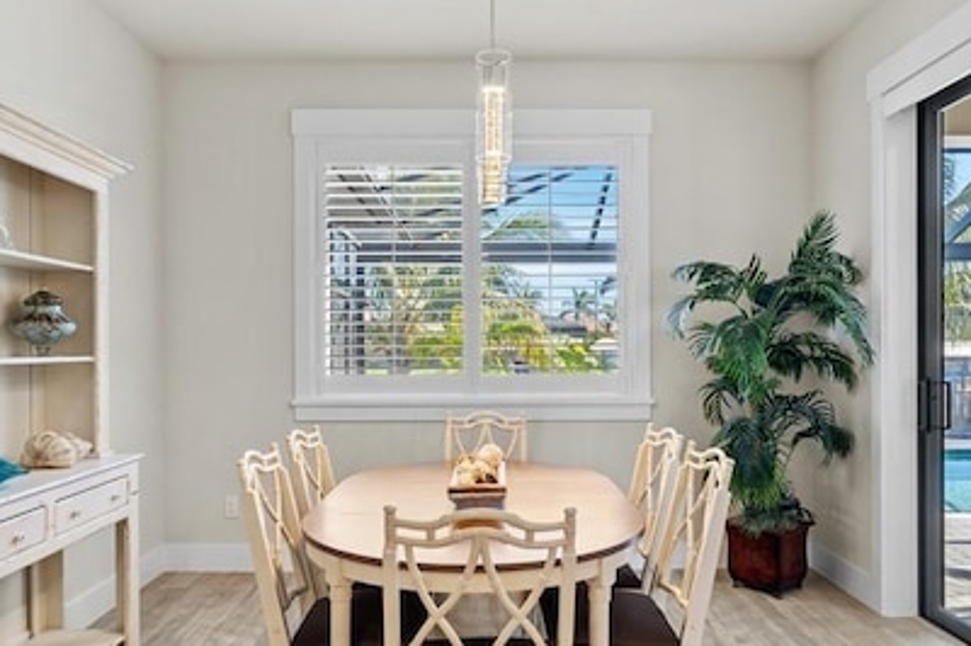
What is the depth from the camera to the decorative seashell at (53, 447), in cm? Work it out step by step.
Opposite edges: (22, 450), (93, 449)
Actual size across the line of sight ≈ 26.2 cm
Apparent size = sqrt((93 - 22)^2 + (450 - 449)^2) = 71 px
Focal length ≈ 810 px
Depth = focal length * actual size / apparent size = 810 * 26.2 / 71 = 298.9 cm
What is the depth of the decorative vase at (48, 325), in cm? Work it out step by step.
Opposite edges: (13, 334), (63, 299)
Actual size across the line of sight ≈ 23.3 cm
Apparent size = sqrt((63 - 13)^2 + (334 - 299)^2) = 61 px
Depth = focal length * actual size / apparent size = 810 * 23.3 / 61 = 309.4 cm
